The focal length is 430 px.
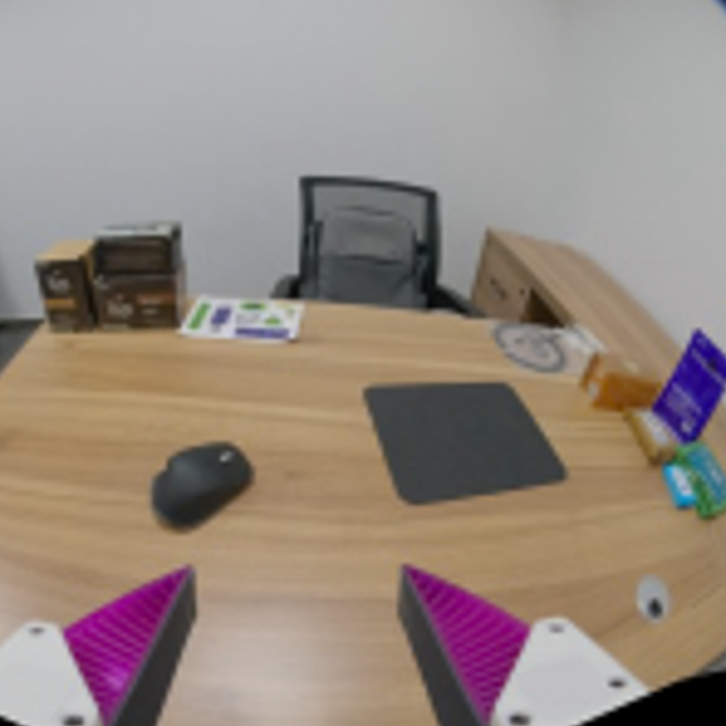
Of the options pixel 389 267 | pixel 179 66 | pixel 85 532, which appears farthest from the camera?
pixel 179 66

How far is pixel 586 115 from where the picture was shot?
4.737 ft

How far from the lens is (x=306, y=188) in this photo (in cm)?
118.1

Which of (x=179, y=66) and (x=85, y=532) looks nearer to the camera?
(x=85, y=532)

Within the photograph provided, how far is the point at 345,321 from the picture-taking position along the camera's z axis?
76.9 cm

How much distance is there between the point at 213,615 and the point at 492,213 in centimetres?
192.7

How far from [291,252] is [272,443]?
4.987 ft

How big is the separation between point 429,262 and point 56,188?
1.70 meters

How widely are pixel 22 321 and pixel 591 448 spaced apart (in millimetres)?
2590

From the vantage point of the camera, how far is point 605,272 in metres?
1.45

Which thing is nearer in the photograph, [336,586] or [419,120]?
[336,586]

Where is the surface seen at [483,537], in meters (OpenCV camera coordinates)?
(0.138, 0.186, 0.434)

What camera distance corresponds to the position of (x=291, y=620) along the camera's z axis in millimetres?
326

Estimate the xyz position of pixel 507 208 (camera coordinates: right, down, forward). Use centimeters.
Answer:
(68.7, -72.6, 183.0)

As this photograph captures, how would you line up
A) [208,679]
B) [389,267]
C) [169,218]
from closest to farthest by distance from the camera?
[208,679]
[389,267]
[169,218]

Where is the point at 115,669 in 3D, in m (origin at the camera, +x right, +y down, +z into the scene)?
(-0.057, 0.073, 0.070)

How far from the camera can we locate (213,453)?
420 mm

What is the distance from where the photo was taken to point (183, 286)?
2.255 feet

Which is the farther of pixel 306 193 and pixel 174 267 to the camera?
pixel 306 193

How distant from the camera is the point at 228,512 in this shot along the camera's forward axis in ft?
1.34

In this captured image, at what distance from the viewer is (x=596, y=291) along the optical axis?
121.3 cm

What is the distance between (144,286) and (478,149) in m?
1.59

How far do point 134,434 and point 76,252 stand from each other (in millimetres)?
344
